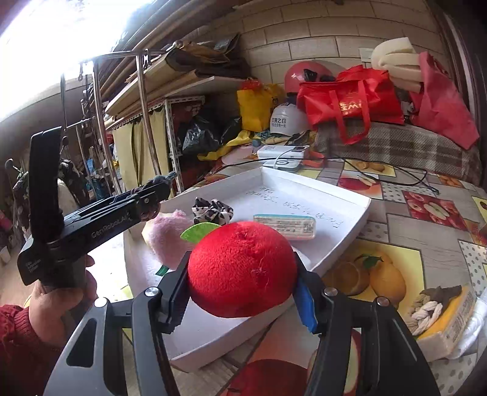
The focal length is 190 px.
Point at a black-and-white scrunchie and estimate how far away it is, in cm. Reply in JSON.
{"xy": [213, 212], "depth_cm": 24.1}
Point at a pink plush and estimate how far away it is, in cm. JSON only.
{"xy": [166, 238], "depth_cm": 20.0}
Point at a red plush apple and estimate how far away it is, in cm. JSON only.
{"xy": [242, 268], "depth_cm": 8.6}
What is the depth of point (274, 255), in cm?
9.1
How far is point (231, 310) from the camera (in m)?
0.085
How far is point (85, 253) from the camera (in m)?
0.095
